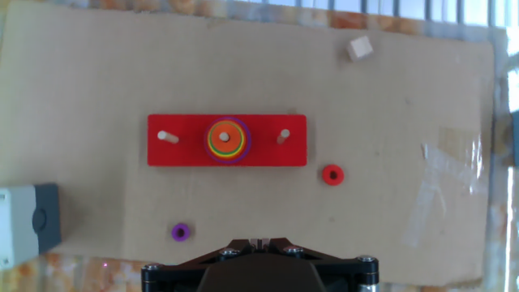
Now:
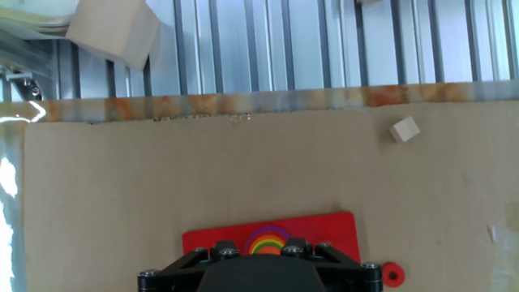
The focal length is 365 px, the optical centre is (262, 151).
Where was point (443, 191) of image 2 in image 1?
[386, 109]
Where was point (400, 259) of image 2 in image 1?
[341, 162]
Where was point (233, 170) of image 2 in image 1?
[203, 68]
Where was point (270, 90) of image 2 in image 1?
[245, 1]
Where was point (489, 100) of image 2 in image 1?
[436, 36]
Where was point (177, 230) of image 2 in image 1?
[142, 114]
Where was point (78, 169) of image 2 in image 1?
[55, 47]
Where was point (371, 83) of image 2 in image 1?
[336, 8]
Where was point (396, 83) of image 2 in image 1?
[358, 11]
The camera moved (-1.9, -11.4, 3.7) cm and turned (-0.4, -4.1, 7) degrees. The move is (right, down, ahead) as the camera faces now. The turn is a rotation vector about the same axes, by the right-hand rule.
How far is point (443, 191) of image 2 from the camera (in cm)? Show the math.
Match in image 1: (386, 109)
Lens distortion: small
Without the rotation = (386, 109) rotated by (0.4, 4.1, -7) degrees = (410, 88)
Parallax in y = 88 - 191 = -103 px
Pixels from centre = 88 - 151 = -63 px
Depth = (focal length * move down - pixels from centre * move ahead) / parallax = (365 * (-11.4) - (-63) * 3.7) / (-103) = (-4161 - (-233.1)) / (-103) = -3927.9 / (-103) = 38.1 cm
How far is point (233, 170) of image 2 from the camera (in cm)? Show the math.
Match in image 1: (203, 68)
Lens distortion: small
Without the rotation = (203, 68) rotated by (0.4, 4.1, -7) degrees = (220, 72)
Parallax in y = 72 - 170 = -98 px
Pixels from centre = 72 - 151 = -79 px
Depth = (focal length * move down - pixels from centre * move ahead) / parallax = (365 * (-11.4) - (-79) * 3.7) / (-98) = (-4161 - (-292.3)) / (-98) = -3868.7 / (-98) = 39.5 cm
